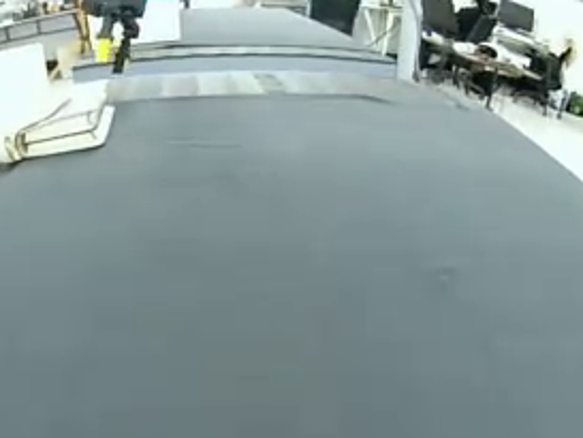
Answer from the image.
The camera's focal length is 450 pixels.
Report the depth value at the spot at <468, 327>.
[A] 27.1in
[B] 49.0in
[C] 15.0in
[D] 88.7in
C
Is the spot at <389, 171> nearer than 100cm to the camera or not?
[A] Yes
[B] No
A
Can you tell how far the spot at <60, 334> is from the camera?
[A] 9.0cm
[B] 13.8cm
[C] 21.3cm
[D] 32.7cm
D
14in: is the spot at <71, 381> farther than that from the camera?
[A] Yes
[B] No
B
